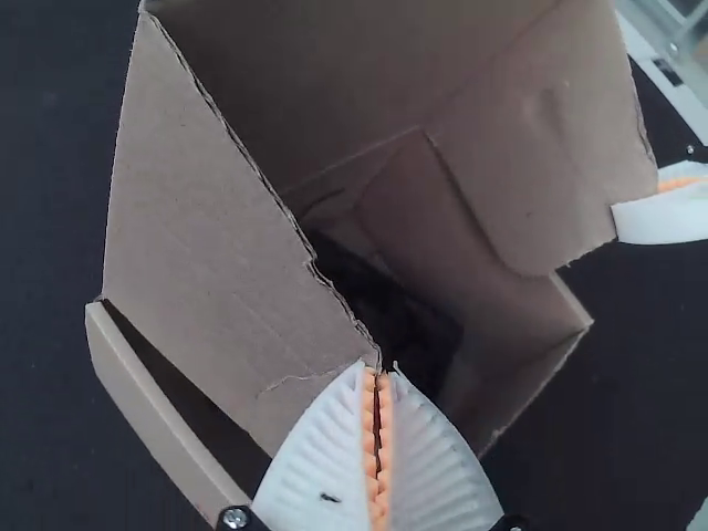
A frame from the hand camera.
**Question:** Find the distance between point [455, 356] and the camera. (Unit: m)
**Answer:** It's roughly 0.316 m from the lens.

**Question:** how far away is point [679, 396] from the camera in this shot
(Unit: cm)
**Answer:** 39.1 cm.

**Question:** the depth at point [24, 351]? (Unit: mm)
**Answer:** Close to 248 mm.

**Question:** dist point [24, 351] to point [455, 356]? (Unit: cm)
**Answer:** Around 22.4 cm, point to point.

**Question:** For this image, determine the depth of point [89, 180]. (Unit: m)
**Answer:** Around 0.306 m.

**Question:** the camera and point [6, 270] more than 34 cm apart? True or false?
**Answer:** False

